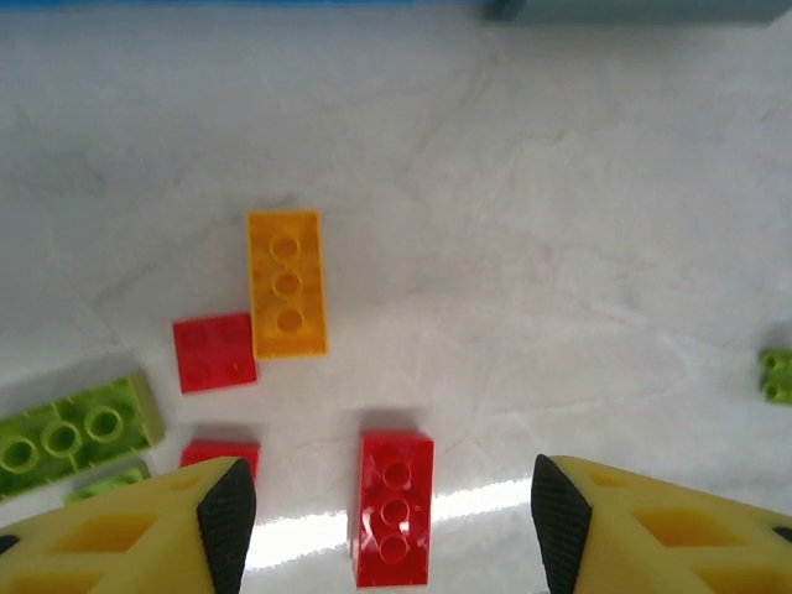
dist the small red brick located at column 214, row 352 to the long green brick located at column 74, row 433: 6cm
estimated width of the small red brick located at column 214, row 352: 3cm
straight-line distance the orange brick located at column 286, row 285 to the long red brick located at column 396, row 507: 11cm
depth to the small red brick located at column 214, row 352: 20cm
